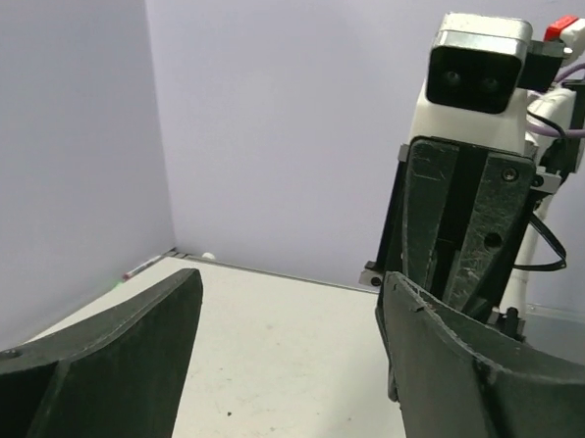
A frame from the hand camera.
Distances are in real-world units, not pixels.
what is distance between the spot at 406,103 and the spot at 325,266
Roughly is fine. ~0.40 m
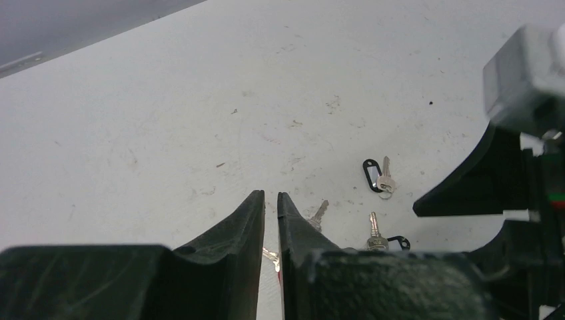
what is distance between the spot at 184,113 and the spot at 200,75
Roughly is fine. ~0.08 m
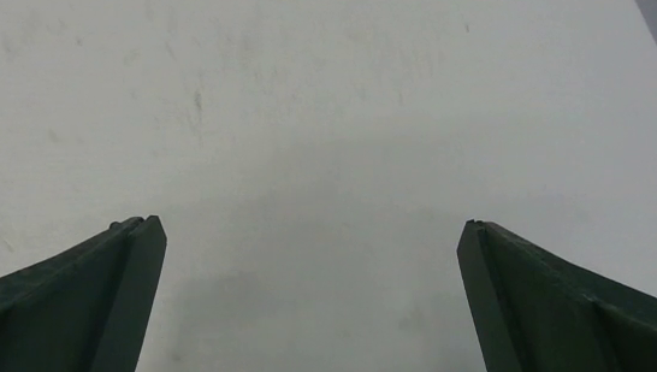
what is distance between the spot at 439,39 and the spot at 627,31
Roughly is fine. ~0.12 m
